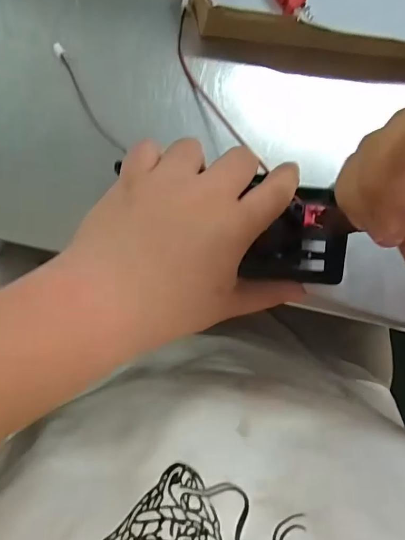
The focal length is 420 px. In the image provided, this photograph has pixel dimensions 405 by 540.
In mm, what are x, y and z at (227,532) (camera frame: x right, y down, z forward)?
(12, 129, 212)

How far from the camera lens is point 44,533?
19.4 centimetres

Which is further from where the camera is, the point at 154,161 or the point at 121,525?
the point at 154,161

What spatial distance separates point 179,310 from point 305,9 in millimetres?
225

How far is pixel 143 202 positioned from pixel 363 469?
19.7 centimetres

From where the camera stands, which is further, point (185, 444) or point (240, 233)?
point (185, 444)

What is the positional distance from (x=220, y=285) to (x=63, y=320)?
0.267 feet

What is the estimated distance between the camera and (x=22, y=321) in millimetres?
194

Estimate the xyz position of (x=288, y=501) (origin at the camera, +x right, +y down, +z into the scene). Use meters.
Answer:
(0.046, 0.123, 0.227)

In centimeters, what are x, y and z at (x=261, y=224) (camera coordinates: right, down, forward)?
(3.3, -2.5, 23.2)

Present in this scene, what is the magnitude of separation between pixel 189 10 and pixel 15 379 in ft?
0.828

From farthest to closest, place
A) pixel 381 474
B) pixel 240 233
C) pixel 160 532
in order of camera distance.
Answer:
pixel 381 474
pixel 240 233
pixel 160 532

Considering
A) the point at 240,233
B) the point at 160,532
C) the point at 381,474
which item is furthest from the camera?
the point at 381,474

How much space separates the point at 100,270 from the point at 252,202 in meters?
0.087

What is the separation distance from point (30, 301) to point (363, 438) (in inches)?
8.69

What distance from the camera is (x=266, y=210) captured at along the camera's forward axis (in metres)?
0.231

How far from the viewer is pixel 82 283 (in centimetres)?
20.3

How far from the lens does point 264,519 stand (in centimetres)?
22.0

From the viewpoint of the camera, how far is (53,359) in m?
0.199

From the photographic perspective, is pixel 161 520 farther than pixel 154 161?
No

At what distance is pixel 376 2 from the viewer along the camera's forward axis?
0.973 ft

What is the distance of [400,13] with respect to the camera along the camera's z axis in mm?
302

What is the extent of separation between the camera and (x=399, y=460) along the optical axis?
0.261 meters
